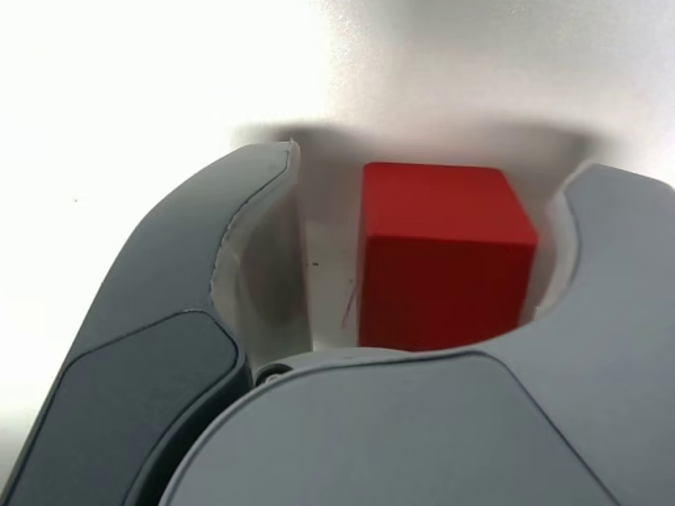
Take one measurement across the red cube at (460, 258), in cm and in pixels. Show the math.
True size ≈ 3.8 cm
Edge pixels: (361, 255), (532, 261)
Size in pixels = √((532 − 361)² + (261 − 255)²) = 171 px
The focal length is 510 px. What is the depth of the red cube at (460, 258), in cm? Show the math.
Depth = focal length × true size / size in pixels = 510 × 3.8 / 171 = 11.3 cm
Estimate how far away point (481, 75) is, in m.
0.138
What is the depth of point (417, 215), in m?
0.123
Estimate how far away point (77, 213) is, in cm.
17.5
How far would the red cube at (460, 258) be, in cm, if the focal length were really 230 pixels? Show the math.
Depth = focal length × true size / size in pixels = 230 × 3.8 / 171 = 5.1 cm
